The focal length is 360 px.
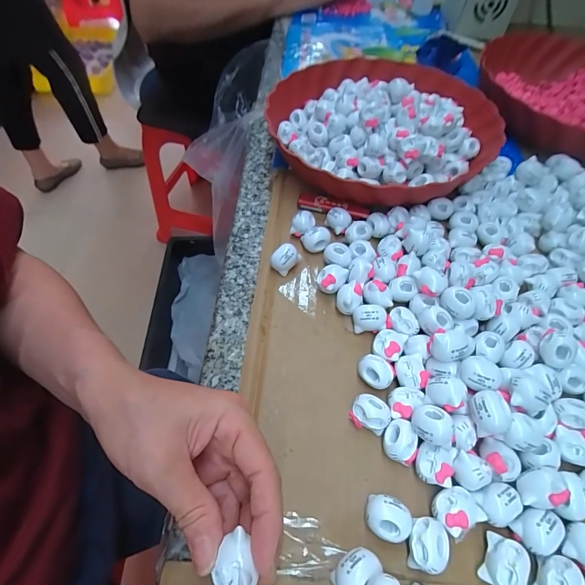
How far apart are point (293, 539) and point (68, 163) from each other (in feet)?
5.386

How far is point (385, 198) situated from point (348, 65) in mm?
215

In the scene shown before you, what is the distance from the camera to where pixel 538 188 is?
0.360 metres

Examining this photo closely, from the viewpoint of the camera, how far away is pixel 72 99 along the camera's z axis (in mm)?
1156

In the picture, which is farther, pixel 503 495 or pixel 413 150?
pixel 413 150

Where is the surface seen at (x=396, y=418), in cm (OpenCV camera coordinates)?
(7.0, 8.5, 24.0)

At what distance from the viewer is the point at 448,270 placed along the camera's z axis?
0.307 m

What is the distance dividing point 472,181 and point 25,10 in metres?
1.239

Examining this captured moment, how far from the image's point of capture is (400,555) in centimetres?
20.6

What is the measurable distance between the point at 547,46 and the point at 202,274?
956 mm

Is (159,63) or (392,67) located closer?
(392,67)

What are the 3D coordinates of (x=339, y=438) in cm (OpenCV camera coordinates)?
(3.3, 10.0, 24.5)

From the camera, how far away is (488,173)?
0.373m

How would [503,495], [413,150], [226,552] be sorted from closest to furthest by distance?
[226,552]
[503,495]
[413,150]

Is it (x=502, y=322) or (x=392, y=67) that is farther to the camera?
(x=392, y=67)

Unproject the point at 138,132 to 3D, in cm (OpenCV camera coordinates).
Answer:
(-79.7, -82.7, 184.1)

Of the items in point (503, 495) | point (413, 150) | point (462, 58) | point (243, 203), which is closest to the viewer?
point (503, 495)

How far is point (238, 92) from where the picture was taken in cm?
67.3

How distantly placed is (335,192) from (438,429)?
229 millimetres

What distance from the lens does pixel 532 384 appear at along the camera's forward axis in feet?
0.746

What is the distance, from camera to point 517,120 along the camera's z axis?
0.402 meters

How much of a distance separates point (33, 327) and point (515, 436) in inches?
12.98

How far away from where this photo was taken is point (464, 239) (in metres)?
0.327
